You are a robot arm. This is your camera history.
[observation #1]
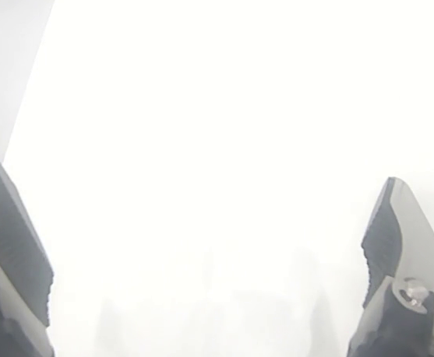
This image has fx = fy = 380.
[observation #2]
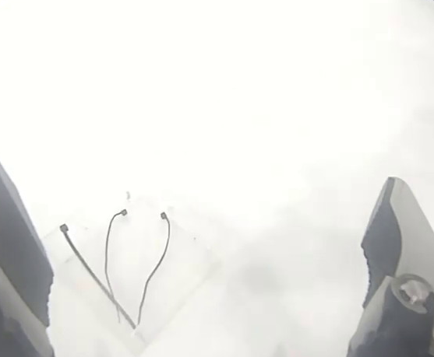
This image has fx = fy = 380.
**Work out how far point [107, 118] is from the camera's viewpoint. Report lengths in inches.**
14.5 inches

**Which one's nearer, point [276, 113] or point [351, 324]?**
point [351, 324]

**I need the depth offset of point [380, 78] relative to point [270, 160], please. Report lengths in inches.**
2.9 inches

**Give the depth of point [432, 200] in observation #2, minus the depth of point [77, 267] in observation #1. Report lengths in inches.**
4.4 inches

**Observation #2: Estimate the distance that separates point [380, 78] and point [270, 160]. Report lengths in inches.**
7.2 inches

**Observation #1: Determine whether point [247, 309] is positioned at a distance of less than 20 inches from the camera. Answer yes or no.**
yes

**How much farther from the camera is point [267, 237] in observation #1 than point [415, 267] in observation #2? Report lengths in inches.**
5.1 inches

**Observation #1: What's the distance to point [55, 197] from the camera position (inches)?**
9.8 inches

